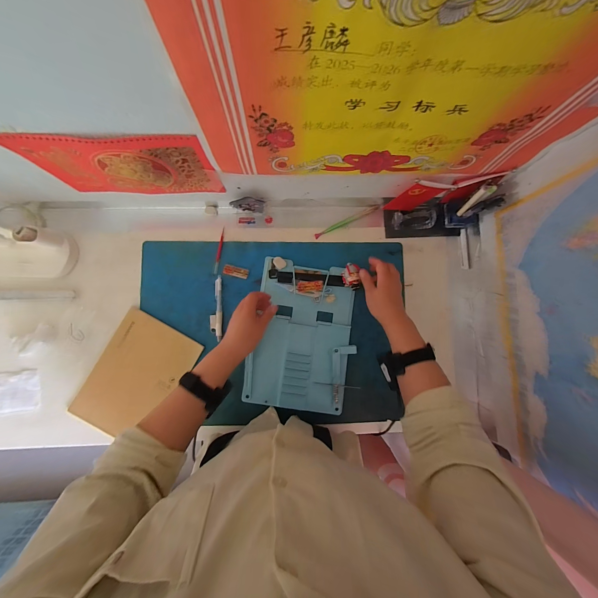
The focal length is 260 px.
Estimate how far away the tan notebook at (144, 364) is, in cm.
54.4
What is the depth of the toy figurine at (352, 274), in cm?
55.4
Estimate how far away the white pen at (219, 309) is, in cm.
56.7
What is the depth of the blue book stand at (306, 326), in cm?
55.2
